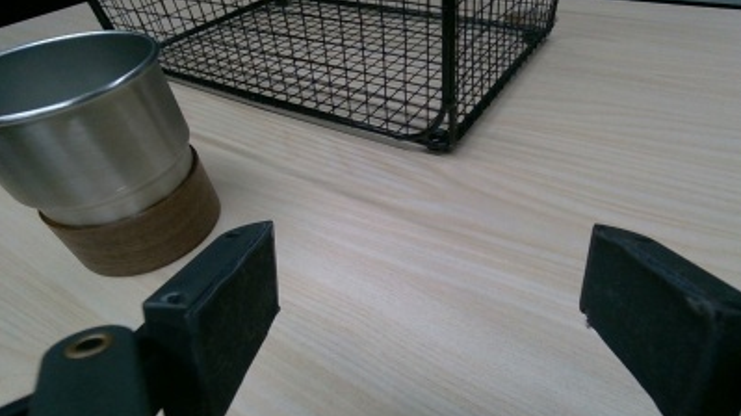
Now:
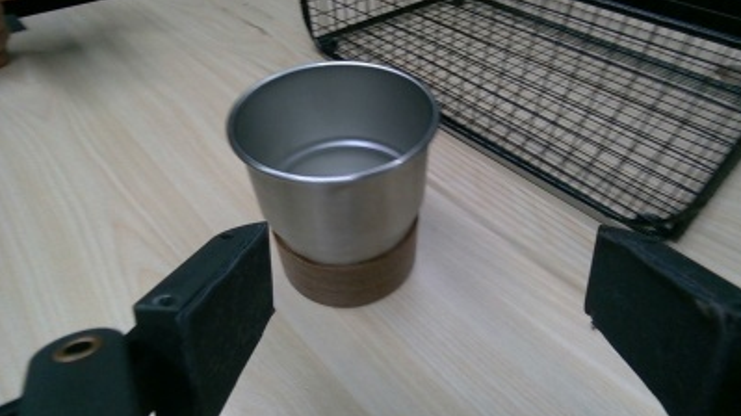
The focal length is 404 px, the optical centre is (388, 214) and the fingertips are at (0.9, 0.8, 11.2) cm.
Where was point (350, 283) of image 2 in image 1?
[130, 242]
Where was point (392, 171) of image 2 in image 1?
[111, 92]
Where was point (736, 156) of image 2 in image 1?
[510, 72]
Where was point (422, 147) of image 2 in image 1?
[139, 69]
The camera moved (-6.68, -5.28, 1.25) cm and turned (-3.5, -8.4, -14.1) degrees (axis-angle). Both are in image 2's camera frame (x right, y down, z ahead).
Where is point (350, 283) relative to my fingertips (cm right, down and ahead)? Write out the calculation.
Match in image 1: (130, 242)
Lens distortion: small
Corrected for the turn = (130, 242) rotated by (3.5, 8.4, 14.1) degrees = (210, 164)
Disparity in x = 210 - 350 = -140 px
Pixels from centre = 210 - 388 = -178 px
Depth = (focal length × move right - pixels from centre × move ahead) / disparity = (404 × (-6.68) - (-178) × 1.25) / (-140) = (-2698.72 - (-222.5)) / (-140) = -2476.22 / (-140) = 17.7 cm
Right of the camera = (x - centre x) × depth / focal length = (350 - 388) × 17.7 / 404 = -1.7 cm
Down from the camera = (y - centre y) × depth / focal length = (283 - 214) × 17.7 / 404 = 3.0 cm
From the fingertips = (right, down, depth) - fingertips = (-1.7, 3.0, 17.7) - (0.9, 0.8, 11.2) = (-2.6, 2.2, 6.5) cm
Would the fingertips close on that exact spot? no
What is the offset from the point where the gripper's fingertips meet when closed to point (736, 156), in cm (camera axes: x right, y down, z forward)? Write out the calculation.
Match in image 1: (510, 72)
Lens distortion: small
Corrected for the turn = (510, 72) rotated by (3.5, 8.4, 14.1) degrees = (619, 79)
Disparity in x = 619 - 736 = -117 px
Pixels from centre = 619 - 388 = 231 px
Depth = (focal length × move right - pixels from centre × move ahead) / disparity = (404 × (-6.68) - 231 × 1.25) / (-117) = (-2698.72 - 288.75) / (-117) = -2987.47 / (-117) = 25.5 cm
Right of the camera ≈ 22.2 cm
Down from the camera ≈ -3.7 cm
From the fingertips = (right, down, depth) - fingertips = (22.2, -3.7, 25.5) - (0.9, 0.8, 11.2) = (21.3, -4.5, 14.3) cm
Would the fingertips close on that exact spot? no
